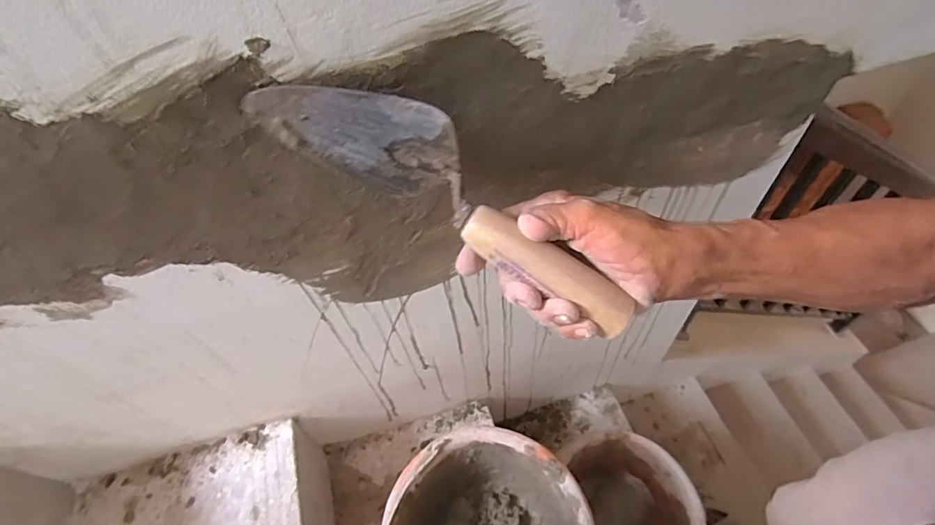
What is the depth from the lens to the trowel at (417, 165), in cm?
31.1
